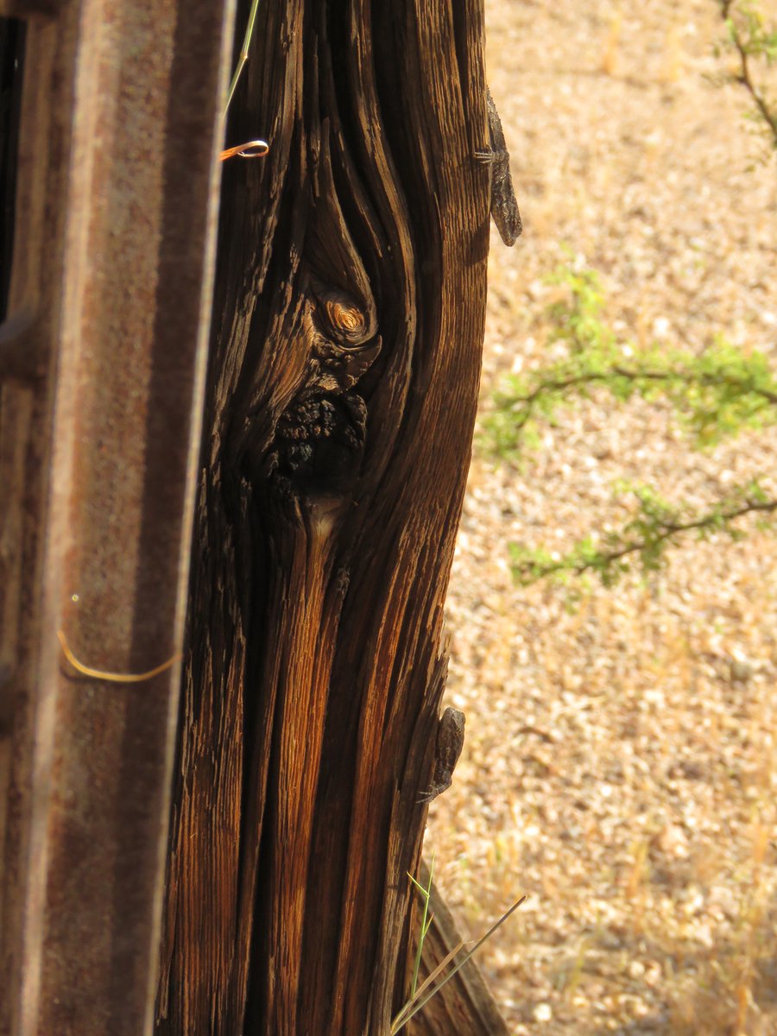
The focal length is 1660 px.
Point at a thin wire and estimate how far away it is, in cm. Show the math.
Pixel: (112, 674)
Endpoints: (64, 656), (171, 667)
Size in the image = √((171 - 64)² + (667 - 656)²) = 108 px
Actual size ≈ 3.7 cm
Distance = focal length × actual size / size in the image = 1660 × 3.7 / 108 = 56.9 cm
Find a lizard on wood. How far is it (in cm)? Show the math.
Pixel: (502, 178)
Endpoints: (487, 87), (509, 244)
Size in the image = √((509 - 487)² + (244 - 87)²) = 159 px
Actual size ≈ 7.4 cm
Distance = focal length × actual size / size in the image = 1660 × 7.4 / 159 = 77.3 cm
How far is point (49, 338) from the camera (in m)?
0.543
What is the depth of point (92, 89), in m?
0.541
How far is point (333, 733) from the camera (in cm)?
78.6
